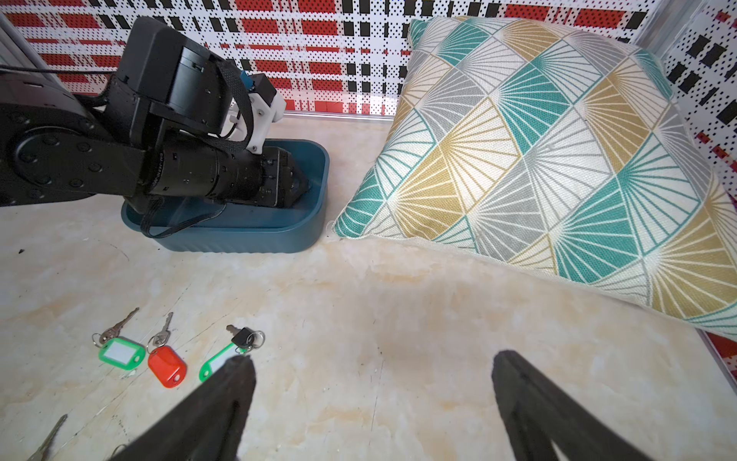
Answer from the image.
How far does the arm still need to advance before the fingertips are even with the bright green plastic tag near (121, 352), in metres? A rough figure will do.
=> Approx. 0.13 m.
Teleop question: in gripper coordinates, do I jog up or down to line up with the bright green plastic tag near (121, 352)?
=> It's down in the gripper's frame.
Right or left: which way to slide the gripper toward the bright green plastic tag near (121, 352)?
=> Looks like left.
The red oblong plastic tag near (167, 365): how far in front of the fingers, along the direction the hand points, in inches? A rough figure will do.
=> 5 in ahead.
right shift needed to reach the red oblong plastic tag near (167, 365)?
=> No.
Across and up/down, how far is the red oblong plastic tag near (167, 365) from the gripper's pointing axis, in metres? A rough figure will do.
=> The gripper should go 0.22 m to the left and 0.15 m down.
